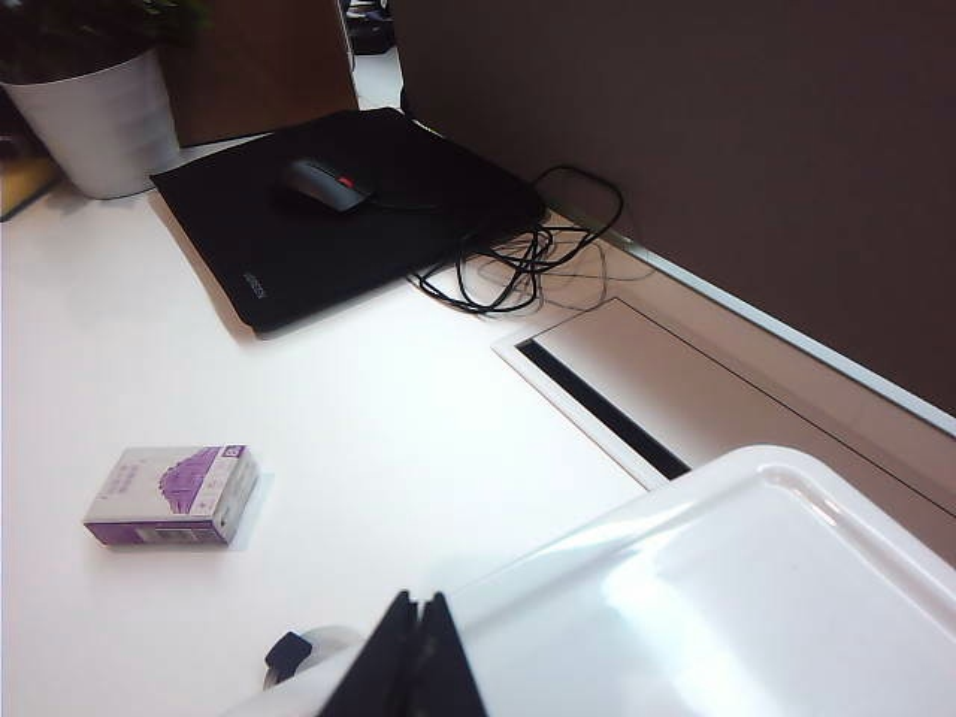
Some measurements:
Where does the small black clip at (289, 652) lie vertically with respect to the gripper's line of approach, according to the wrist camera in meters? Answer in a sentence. In the eye-in-hand camera, the up/down gap between the gripper's aim and the small black clip at (289, 652) is 0.188 metres down.
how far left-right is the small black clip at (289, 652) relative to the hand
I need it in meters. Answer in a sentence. Seen from the wrist camera, the small black clip at (289, 652) is offset from the fingertips by 0.081 metres to the left.
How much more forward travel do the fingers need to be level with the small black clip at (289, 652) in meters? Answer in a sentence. The forward distance from the fingertips along the gripper's pointing direction to the small black clip at (289, 652) is 0.126 metres.
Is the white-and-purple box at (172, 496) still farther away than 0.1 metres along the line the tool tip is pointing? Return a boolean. true
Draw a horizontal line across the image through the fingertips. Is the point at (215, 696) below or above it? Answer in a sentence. The point at (215, 696) appears below the fingertips in the image.
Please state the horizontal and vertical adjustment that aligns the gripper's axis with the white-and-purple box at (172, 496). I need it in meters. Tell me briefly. It's 0.165 metres to the left and 0.176 metres down.
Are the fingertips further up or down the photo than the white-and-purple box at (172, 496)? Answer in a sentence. In the photo, the fingertips appear further down.
